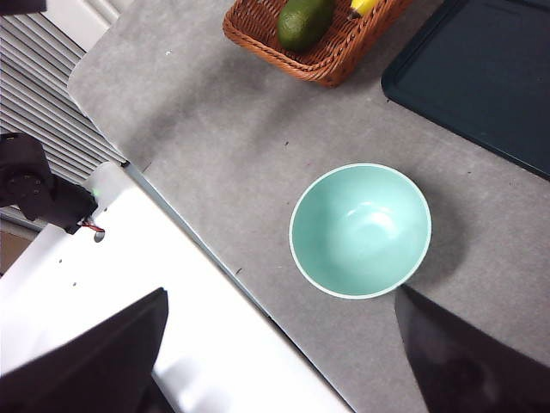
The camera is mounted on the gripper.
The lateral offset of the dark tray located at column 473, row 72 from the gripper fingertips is 0.19 m to the right.
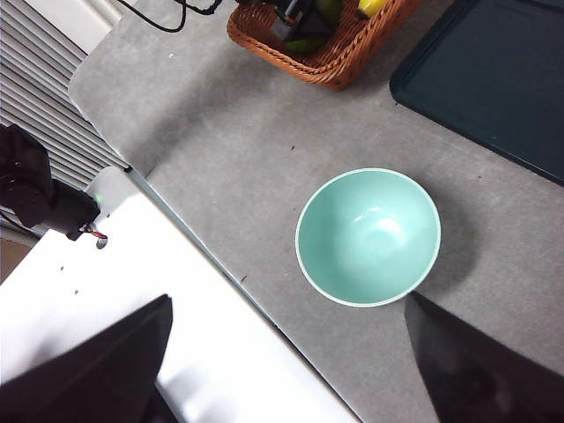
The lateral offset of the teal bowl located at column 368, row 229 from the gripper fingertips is 0.08 m to the right.
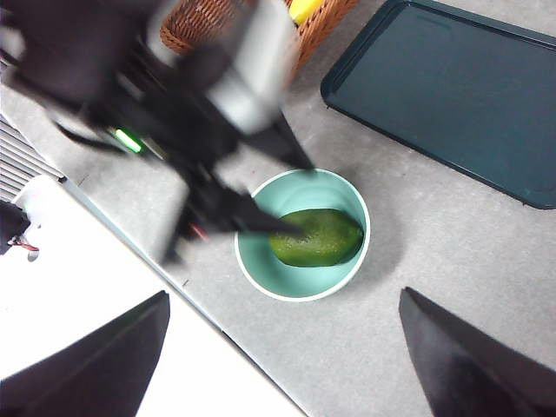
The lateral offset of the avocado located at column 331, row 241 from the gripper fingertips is 0.04 m to the right.
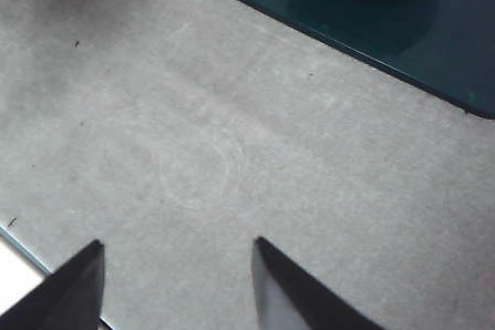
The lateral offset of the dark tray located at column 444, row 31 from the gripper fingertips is 0.19 m to the right.
